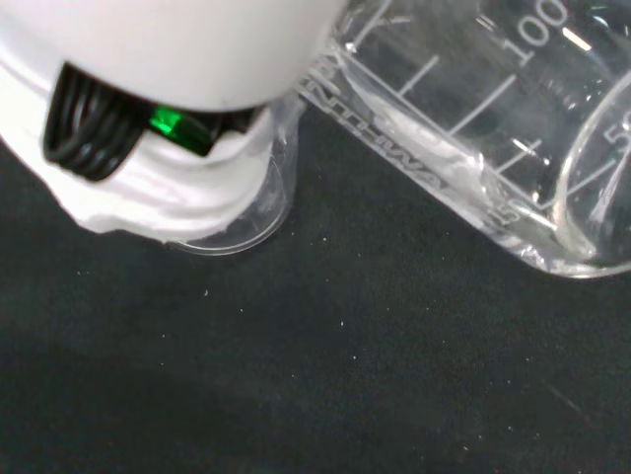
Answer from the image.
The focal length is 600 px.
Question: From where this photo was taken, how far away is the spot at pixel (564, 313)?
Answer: around 22.7 centimetres

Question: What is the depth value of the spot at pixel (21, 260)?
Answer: around 22.4 centimetres

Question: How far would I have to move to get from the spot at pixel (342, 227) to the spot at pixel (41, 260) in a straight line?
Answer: around 11.3 centimetres

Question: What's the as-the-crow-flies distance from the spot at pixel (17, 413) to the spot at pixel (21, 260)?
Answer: around 5.6 centimetres

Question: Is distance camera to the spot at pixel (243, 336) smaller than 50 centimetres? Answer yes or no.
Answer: yes

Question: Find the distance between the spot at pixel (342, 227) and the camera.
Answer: around 23.8 centimetres

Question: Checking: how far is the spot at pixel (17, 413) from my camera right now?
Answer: around 19.9 centimetres

